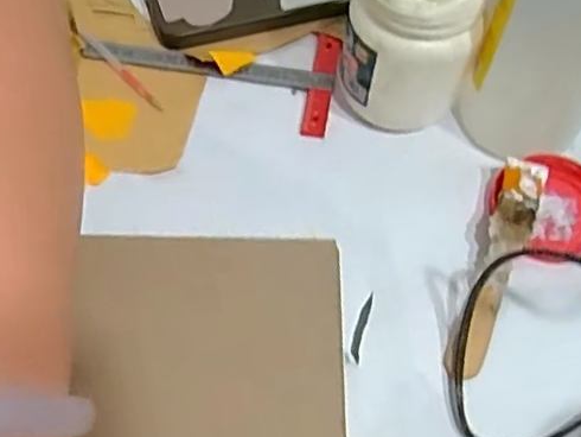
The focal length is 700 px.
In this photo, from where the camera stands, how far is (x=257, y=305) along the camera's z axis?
266 millimetres

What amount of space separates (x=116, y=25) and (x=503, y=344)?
335 mm

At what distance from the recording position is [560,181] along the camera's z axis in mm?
443

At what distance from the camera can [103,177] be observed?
0.43 m

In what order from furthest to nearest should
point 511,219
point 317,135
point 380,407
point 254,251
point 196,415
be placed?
point 317,135 → point 511,219 → point 380,407 → point 254,251 → point 196,415

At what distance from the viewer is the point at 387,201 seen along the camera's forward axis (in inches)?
17.05

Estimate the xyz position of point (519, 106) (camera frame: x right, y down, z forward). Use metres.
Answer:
(0.136, -0.065, 0.433)

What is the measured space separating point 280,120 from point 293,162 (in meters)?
0.03

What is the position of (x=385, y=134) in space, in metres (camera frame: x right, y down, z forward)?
(0.061, -0.052, 0.461)

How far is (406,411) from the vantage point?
1.181 ft

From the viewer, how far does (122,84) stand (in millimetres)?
472

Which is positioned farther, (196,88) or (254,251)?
(196,88)

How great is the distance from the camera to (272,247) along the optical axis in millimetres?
278

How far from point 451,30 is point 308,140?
108mm

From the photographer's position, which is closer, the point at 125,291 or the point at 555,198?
the point at 125,291

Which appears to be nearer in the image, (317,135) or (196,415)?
(196,415)

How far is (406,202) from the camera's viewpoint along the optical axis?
43.2 cm

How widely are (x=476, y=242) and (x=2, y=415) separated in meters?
0.32

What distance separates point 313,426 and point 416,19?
23.8 centimetres

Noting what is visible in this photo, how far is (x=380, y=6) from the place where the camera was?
393mm

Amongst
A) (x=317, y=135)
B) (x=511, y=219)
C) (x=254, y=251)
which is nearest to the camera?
(x=254, y=251)

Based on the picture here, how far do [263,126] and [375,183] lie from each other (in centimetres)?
8.1

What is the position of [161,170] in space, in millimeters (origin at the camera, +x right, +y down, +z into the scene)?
(-80, -29, 434)
